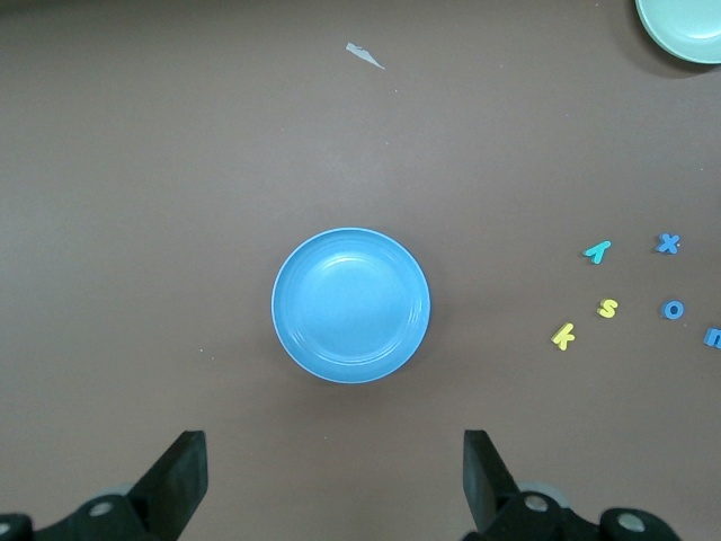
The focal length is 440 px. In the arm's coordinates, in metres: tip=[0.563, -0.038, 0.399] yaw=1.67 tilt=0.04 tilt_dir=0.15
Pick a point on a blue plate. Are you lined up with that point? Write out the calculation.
Blue plate: pixel (352, 298)
Where the gripper would land: (355, 284)
Gap right in the picture ~ -0.005 m
Gap up in the picture ~ -0.018 m
Picture right, in the arm's axes = (cos(yaw), sin(yaw)) = (cos(1.67), sin(1.67)) = (-0.099, 0.995)
Picture up, in the arm's axes = (-sin(yaw), cos(yaw)) = (-0.995, -0.099)
Move = gap right * picture right + gap up * picture up = -0.005 * (-0.099, 0.995) + (-0.018) * (-0.995, -0.099) = (0.018, -0.003) m
Goal = tip + move = (0.563, -0.038) + (0.018, -0.003) = (0.581, -0.041) m
Length of the move = sqrt(0.018**2 + (-0.003)**2) = 0.018 m
Lined up (within 0.02 m)? 0.018 < 0.02, so yes
